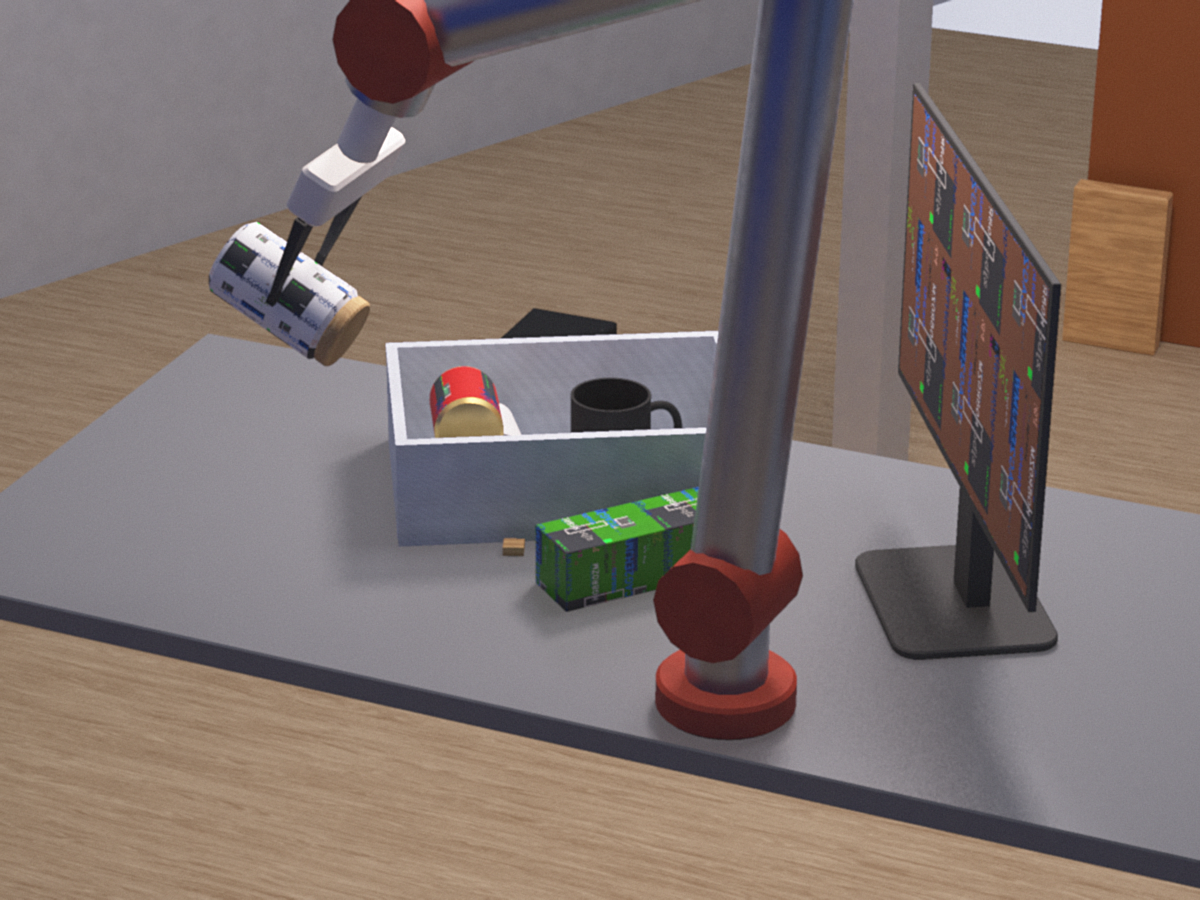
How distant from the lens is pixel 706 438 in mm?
2852

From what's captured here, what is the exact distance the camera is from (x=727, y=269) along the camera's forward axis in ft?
9.088

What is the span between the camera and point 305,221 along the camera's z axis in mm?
2908

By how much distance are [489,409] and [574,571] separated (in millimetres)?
228

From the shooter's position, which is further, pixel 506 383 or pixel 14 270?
pixel 14 270

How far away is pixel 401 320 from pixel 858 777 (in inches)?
133.17

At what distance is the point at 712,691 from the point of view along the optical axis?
2.943 metres

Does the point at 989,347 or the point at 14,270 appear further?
the point at 14,270

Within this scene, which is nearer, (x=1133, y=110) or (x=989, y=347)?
(x=989, y=347)

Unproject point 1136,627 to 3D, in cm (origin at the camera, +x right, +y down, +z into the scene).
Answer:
(54.3, 18.0, 313.5)

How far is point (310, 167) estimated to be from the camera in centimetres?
288.8

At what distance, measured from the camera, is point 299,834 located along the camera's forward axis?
4.490m

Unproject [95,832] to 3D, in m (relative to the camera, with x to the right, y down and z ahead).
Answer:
(-0.732, 0.555, 4.492)

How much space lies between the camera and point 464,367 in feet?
11.008

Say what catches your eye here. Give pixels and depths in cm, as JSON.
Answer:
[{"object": "box", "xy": [613, 549], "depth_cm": 315.1}, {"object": "can", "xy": [465, 405], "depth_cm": 326.3}]

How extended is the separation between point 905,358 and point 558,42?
388.8 centimetres

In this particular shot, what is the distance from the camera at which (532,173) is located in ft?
22.581

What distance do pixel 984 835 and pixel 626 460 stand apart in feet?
2.096
